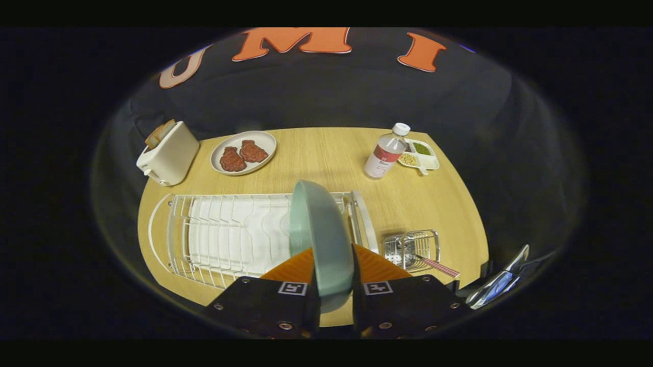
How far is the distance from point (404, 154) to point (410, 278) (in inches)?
18.47

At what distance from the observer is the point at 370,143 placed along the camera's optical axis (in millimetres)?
498

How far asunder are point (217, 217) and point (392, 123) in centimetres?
67.4

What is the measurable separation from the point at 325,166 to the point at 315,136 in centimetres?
14.5

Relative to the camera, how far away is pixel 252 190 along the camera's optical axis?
14.73 inches

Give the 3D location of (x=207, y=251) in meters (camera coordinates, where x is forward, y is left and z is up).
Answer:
(0.271, 0.272, -0.154)

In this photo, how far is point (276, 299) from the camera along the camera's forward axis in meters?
0.06

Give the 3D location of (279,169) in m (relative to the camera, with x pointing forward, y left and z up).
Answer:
(0.416, 0.133, 0.060)

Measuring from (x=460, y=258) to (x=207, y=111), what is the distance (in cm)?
96.9

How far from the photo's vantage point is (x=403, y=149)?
31.9 centimetres

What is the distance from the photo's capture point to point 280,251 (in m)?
0.30

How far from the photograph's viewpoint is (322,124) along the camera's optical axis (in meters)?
0.57

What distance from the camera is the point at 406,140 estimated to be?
507 millimetres

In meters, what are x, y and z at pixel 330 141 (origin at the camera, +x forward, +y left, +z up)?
(0.489, 0.003, 0.170)

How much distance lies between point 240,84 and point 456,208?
31.00 inches

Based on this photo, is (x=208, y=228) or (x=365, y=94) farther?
(x=365, y=94)

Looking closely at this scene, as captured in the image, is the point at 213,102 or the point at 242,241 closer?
the point at 242,241

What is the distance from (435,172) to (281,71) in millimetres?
593

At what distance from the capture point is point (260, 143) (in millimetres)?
451

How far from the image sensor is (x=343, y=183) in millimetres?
410
